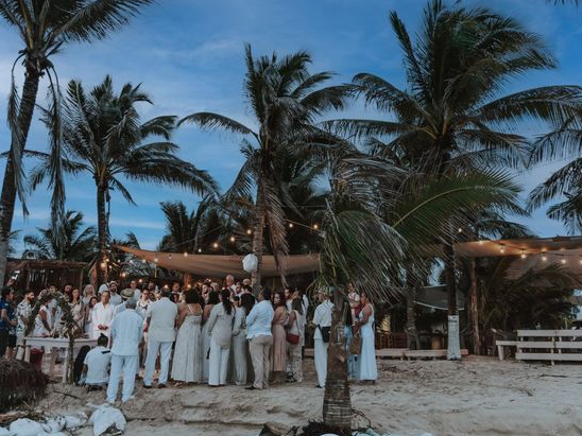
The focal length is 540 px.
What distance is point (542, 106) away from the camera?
12264 millimetres

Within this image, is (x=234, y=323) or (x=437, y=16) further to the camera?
(x=437, y=16)

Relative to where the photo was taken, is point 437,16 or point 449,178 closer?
point 449,178

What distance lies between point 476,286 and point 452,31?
672 cm

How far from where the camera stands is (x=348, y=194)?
5943 mm

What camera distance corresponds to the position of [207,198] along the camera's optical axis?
760 inches

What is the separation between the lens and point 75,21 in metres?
9.51

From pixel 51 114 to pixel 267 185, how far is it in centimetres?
529

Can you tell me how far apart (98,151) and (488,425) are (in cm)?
1366

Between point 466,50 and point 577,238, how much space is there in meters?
5.06

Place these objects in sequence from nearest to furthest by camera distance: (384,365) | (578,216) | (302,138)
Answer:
(384,365), (302,138), (578,216)

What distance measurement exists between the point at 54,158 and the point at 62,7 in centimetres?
281

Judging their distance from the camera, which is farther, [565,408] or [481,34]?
[481,34]

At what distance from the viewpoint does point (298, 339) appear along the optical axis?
9209 millimetres

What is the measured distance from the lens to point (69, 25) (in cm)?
943

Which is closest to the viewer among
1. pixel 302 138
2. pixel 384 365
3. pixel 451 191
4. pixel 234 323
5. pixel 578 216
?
pixel 451 191

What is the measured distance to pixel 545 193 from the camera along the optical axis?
17814 mm

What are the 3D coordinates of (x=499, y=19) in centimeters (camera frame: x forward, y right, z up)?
(1362, 529, 504)

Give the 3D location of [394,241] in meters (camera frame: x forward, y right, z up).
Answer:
(5.37, 1.04, -0.23)

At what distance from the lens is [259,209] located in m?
13.4

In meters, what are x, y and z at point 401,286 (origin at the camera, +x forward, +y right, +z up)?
(6.19, 1.28, -0.80)

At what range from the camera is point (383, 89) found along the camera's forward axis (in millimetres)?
13383

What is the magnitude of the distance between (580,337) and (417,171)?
769 centimetres
